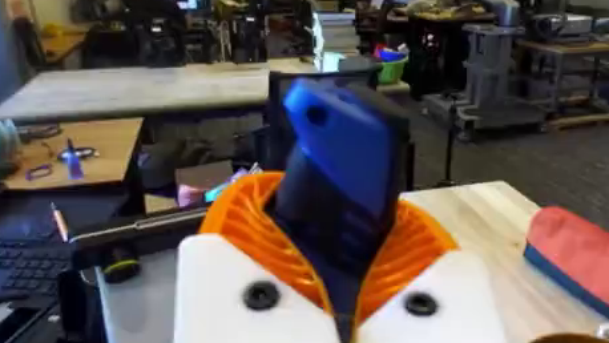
- i need the depth for pixel x=545, y=120
- Around 332cm.
- Estimate the true distance between pixel x=416, y=45 and pixel x=156, y=88.
- My estimate is 183cm.
- How much more distant than pixel x=416, y=45 is pixel x=85, y=23?
- By about 137cm.
- Estimate the distance from the camera to pixel x=479, y=214.
- Approximately 92cm.
- Need depth of pixel x=599, y=68 from the camera.
- Estimated at 327cm.
- how far away is pixel x=3, y=60 from the camera in this shot
- Somewhere near 272cm.
